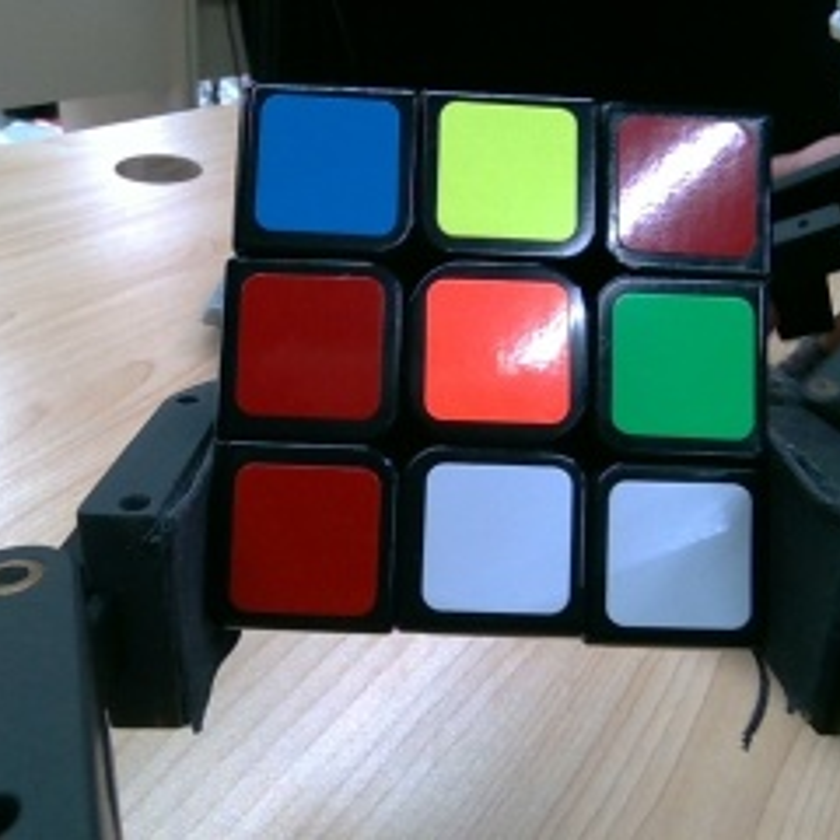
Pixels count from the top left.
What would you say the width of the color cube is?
I'd say 6.1 centimetres.
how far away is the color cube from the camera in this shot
That's 8.4 centimetres.
